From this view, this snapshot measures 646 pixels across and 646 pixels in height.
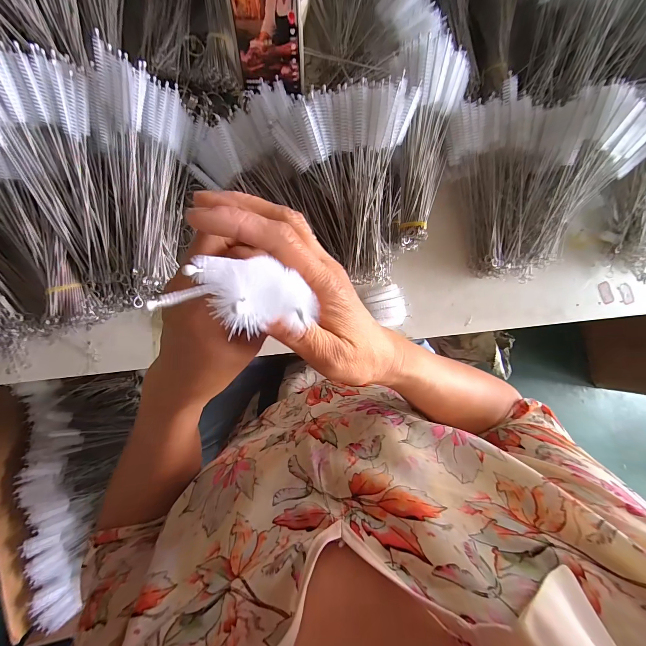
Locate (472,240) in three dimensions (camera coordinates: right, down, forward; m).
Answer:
(0.214, -0.119, 0.418)

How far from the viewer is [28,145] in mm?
267

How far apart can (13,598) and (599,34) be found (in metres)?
1.31

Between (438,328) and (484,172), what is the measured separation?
0.22 m

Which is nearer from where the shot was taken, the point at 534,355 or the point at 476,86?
the point at 476,86

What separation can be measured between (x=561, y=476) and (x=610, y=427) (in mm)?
1660

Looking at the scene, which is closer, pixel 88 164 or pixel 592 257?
pixel 88 164

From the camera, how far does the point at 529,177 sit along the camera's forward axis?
387mm

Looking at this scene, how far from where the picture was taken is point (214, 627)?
0.527 feet

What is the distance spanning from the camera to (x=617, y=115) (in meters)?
0.32

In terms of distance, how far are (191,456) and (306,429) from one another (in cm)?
10.4

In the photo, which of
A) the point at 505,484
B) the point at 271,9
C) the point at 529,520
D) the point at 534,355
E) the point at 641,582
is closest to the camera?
the point at 641,582

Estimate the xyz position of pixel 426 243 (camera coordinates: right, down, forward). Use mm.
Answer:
(151, -117, 428)

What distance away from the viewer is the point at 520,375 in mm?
1369

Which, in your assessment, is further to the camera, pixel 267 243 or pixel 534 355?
pixel 534 355

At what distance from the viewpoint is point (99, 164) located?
0.959 ft

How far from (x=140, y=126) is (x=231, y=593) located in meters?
0.39

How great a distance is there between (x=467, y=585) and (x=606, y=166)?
478 mm

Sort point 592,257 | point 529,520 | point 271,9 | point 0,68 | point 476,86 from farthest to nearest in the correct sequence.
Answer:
point 592,257 > point 476,86 > point 271,9 > point 0,68 > point 529,520

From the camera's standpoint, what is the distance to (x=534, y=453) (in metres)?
0.23

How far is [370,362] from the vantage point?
18.0cm

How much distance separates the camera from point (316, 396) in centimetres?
34.2

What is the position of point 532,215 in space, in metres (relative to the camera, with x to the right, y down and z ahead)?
(0.279, -0.143, 0.387)
